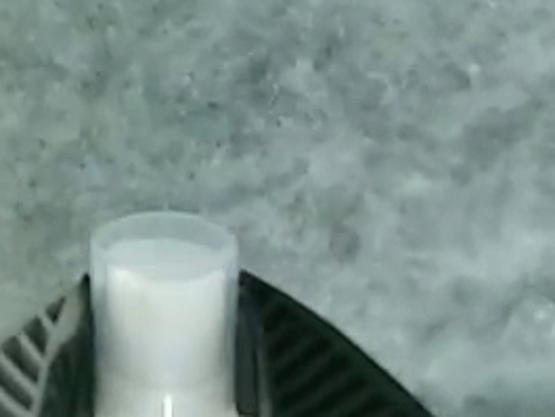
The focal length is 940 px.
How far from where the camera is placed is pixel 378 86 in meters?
0.130

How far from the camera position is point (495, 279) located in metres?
0.145

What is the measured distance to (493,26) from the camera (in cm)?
12.7

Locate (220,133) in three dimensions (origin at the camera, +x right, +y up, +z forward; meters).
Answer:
(-0.008, 0.011, 0.133)

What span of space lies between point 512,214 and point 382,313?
25 millimetres

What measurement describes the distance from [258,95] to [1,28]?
0.036 m

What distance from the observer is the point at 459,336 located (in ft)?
0.489

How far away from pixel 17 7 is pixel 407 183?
0.059 meters

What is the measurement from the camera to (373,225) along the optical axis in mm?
140

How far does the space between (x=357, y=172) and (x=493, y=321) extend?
0.034 meters

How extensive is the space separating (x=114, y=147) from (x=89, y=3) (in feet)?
0.069

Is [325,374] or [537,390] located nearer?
[325,374]

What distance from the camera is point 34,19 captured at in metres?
0.125

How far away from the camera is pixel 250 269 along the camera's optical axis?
0.469 feet

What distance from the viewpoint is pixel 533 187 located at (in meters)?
0.137

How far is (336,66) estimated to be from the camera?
0.128 meters

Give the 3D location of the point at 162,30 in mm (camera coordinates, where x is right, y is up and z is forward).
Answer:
(-15, 24, 126)

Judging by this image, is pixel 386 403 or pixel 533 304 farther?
pixel 533 304

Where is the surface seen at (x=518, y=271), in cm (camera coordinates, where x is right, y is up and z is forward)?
(3.6, -0.9, 14.4)

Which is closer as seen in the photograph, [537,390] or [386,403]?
[386,403]
